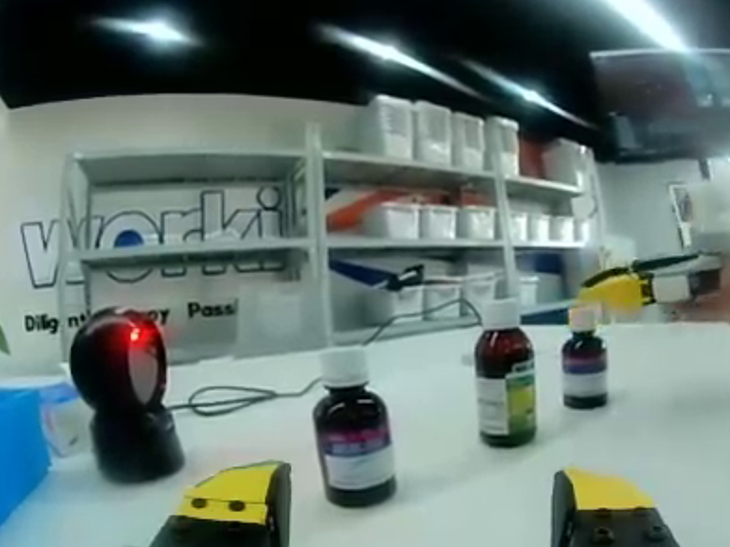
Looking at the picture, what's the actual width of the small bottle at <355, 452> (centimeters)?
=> Roughly 4.2 cm.
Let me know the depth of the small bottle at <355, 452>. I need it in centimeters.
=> Its depth is about 21.8 cm.
